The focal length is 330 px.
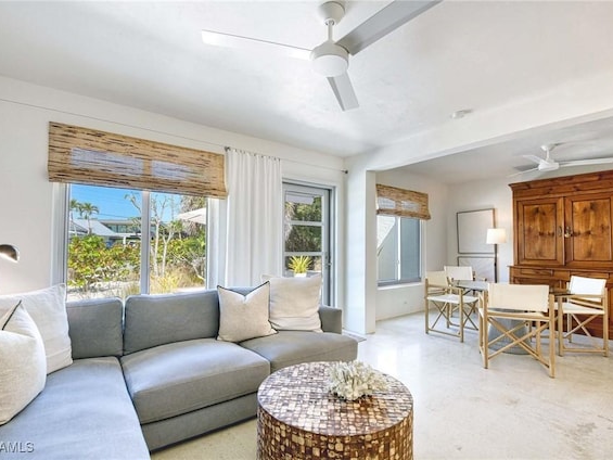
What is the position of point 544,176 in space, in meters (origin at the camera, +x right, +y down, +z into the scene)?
(3.90, -0.88, 5.37)

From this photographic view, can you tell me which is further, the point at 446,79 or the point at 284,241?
the point at 284,241

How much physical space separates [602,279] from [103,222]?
5.71 meters

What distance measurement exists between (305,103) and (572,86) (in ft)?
7.02

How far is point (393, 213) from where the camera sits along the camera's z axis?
215 inches

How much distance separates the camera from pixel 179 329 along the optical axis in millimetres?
2639

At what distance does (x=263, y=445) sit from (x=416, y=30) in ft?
7.80

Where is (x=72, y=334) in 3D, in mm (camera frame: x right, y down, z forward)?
(-1589, 710, 2212)

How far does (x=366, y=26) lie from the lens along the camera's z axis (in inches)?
59.7

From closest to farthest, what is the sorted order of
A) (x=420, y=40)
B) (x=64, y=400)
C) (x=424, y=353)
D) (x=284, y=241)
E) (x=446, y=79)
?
(x=64, y=400) → (x=420, y=40) → (x=446, y=79) → (x=424, y=353) → (x=284, y=241)

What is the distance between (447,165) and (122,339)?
16.0ft

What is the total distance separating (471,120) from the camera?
3.26 m

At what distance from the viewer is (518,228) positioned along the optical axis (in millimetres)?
5193

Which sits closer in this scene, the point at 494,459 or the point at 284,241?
the point at 494,459

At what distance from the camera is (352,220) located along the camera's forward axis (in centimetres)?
470

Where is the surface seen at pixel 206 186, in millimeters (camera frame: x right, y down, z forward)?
(-1075, -473, 3516)

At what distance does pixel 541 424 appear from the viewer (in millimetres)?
2211

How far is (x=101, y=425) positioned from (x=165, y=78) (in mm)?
2331

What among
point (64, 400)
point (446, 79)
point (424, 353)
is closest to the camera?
point (64, 400)

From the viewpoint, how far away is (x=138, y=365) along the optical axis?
216 centimetres

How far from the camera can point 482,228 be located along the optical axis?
6095 millimetres

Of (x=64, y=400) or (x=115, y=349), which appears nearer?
(x=64, y=400)

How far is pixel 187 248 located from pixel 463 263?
17.0 feet
